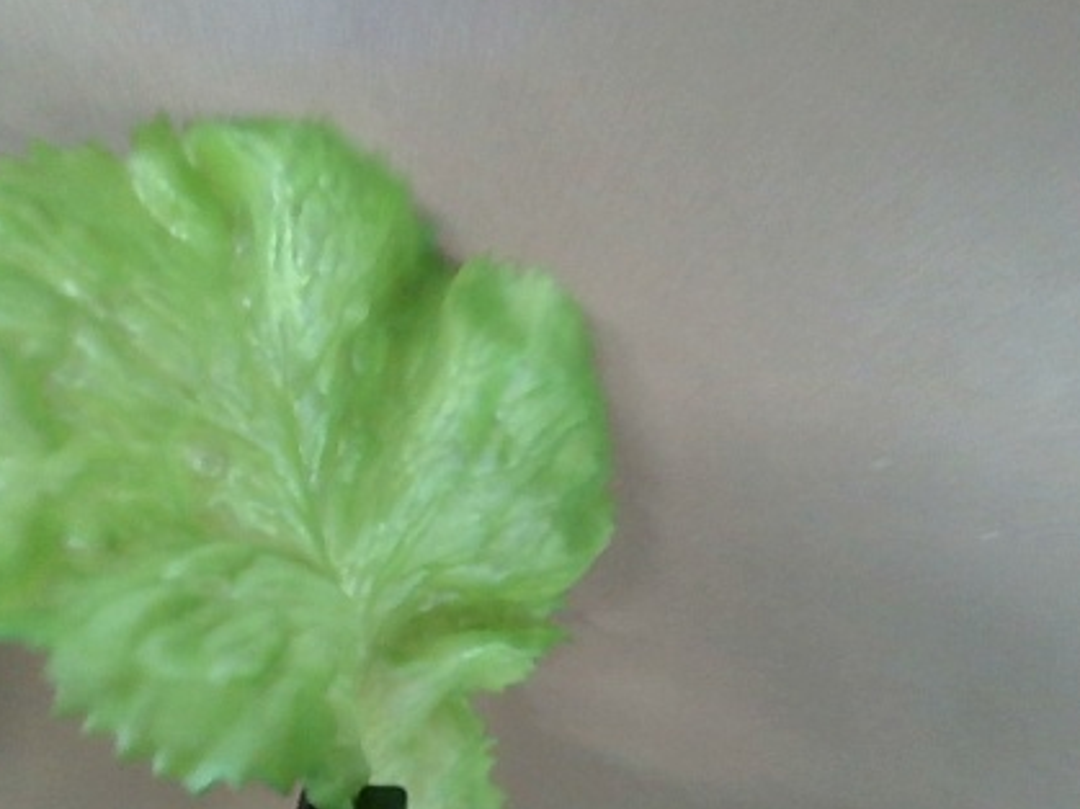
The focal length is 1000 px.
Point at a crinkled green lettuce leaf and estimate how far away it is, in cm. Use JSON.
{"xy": [266, 467], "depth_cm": 15.6}
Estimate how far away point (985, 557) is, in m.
0.207
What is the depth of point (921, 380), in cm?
19.8
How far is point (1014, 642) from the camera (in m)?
0.211
